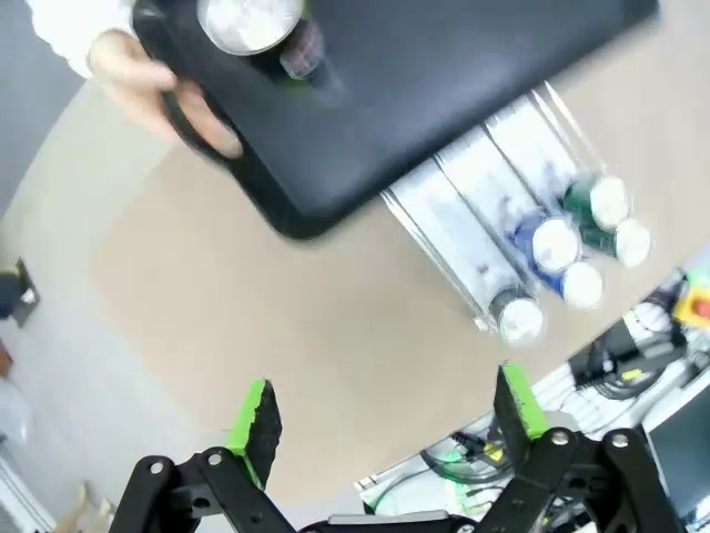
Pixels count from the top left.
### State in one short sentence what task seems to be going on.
Someone seems to be holding out a tray for moving cans between it and a rack.

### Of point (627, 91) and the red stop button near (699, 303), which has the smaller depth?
point (627, 91)

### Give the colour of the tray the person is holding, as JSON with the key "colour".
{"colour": "black"}

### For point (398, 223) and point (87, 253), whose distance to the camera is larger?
point (87, 253)

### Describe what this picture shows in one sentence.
Seen from above a black gripper with green-edged fingers, a hand holds a black tray with a can on it over a beige surface, beside a clear rack holding several more cans.

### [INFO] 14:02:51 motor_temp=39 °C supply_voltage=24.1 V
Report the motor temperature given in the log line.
The motor temperature is 39 °C.

